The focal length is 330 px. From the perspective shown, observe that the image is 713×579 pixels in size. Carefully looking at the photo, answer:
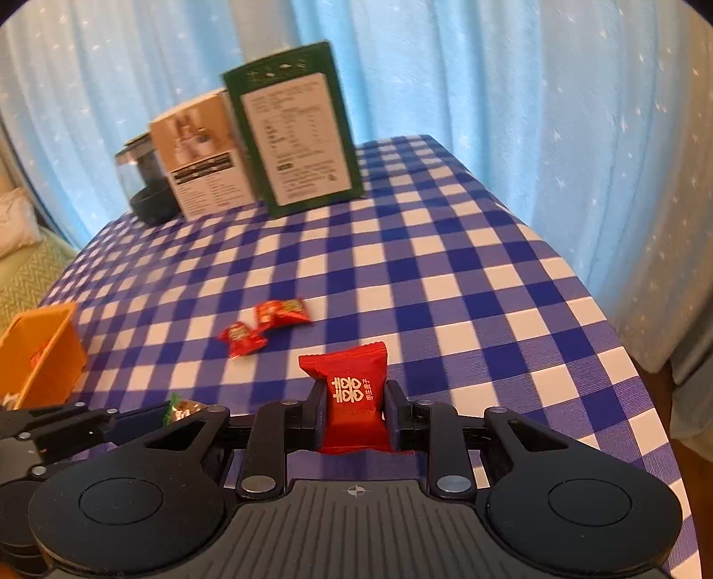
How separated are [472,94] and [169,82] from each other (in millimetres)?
691

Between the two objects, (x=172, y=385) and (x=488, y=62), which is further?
(x=488, y=62)

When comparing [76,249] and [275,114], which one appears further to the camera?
[76,249]

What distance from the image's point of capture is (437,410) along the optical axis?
90 millimetres

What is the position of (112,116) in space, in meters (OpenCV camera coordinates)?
(-0.705, -0.559, 0.649)

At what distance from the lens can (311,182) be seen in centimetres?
38.2

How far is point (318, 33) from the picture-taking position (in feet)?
1.659

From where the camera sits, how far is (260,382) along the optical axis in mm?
235

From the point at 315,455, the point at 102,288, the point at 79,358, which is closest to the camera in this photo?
the point at 315,455

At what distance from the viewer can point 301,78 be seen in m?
0.293

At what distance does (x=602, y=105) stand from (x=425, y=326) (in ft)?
2.036

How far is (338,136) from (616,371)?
0.356 m

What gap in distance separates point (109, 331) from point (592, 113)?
2.861ft

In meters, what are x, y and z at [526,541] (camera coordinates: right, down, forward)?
(0.027, 0.038, 0.039)

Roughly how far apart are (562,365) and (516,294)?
0.242 feet

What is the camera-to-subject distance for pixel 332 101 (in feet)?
1.038

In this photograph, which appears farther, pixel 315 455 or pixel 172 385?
pixel 172 385

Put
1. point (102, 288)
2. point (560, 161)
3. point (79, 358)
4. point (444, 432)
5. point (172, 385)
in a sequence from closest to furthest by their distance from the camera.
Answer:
point (444, 432) < point (172, 385) < point (79, 358) < point (102, 288) < point (560, 161)

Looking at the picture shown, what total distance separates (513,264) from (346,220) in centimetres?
18.8

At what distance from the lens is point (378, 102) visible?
1.815ft

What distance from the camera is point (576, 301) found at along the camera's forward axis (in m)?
0.225

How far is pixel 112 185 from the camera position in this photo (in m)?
0.828

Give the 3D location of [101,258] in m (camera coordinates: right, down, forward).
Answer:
(-0.478, -0.095, 0.488)
